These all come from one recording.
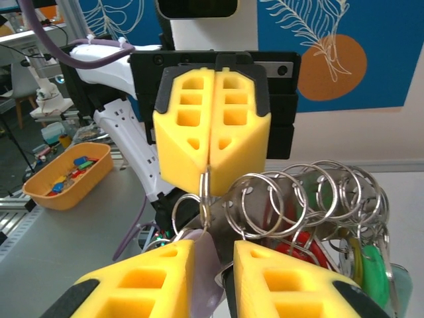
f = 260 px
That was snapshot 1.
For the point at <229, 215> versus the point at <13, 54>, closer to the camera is the point at <229, 215>.
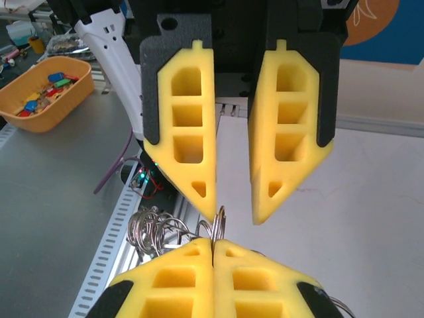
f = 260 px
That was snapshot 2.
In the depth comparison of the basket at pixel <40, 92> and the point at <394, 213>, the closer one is the point at <394, 213>.
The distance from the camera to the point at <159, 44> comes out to 9cm.
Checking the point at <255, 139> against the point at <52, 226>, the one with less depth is the point at <255, 139>.
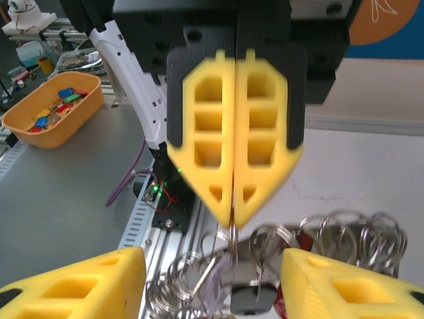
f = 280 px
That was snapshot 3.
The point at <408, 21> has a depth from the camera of 55cm.
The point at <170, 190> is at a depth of 54cm.
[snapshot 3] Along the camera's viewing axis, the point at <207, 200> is 10cm out.
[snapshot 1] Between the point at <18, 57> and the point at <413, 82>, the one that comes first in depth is the point at <413, 82>.
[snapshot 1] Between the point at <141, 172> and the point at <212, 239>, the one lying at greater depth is the point at <141, 172>.
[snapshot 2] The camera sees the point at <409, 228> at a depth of 49cm.
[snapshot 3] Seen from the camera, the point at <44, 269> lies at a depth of 48cm.
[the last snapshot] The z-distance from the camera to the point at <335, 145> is 63cm.
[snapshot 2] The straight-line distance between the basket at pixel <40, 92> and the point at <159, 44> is 80cm.
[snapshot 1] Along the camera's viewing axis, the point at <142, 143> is 47cm out.
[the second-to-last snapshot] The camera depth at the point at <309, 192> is 54cm.
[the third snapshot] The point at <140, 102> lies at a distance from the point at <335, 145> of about 44cm.
